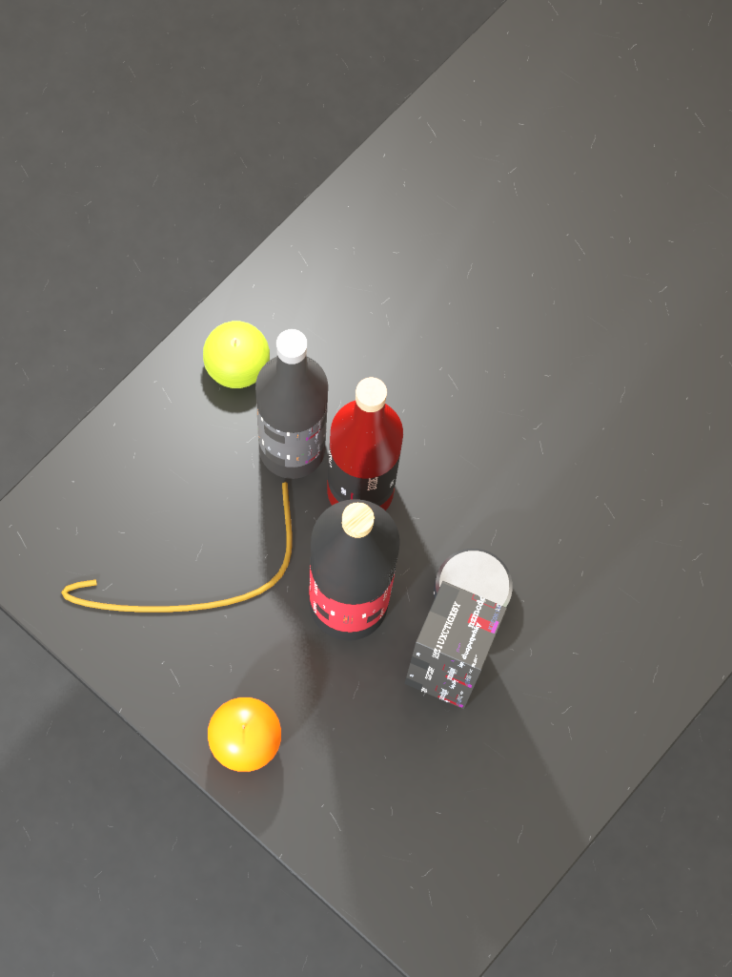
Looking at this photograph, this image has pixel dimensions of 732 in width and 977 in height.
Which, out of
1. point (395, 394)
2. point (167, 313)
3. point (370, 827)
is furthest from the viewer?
point (167, 313)

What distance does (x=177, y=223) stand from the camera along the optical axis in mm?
2864

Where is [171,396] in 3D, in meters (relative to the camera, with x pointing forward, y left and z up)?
(2.045, 0.225, 0.106)

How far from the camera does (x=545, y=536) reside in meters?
2.01

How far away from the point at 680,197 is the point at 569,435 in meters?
0.34

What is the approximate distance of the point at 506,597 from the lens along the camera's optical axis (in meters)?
1.95

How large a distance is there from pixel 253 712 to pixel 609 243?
0.72 m

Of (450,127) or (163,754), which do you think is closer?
(163,754)

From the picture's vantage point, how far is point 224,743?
1.85 metres

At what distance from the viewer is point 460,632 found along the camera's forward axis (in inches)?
69.66

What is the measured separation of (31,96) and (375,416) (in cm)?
141.8

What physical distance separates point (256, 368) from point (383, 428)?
0.26 m

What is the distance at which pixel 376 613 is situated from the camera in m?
1.88

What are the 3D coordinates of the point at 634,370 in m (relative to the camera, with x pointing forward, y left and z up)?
(2.077, -0.314, 0.138)

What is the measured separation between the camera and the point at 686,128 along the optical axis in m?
2.18

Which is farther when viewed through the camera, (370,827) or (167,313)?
(167,313)

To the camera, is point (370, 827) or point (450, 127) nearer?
point (370, 827)

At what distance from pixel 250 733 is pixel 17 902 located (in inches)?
32.71

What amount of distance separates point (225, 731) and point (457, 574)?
0.31m

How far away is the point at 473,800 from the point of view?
6.268 feet

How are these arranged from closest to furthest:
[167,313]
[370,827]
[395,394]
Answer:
[370,827]
[395,394]
[167,313]

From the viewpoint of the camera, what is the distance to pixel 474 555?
196.1 cm

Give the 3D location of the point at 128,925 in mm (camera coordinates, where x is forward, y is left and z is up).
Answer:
(2513, 337, -617)
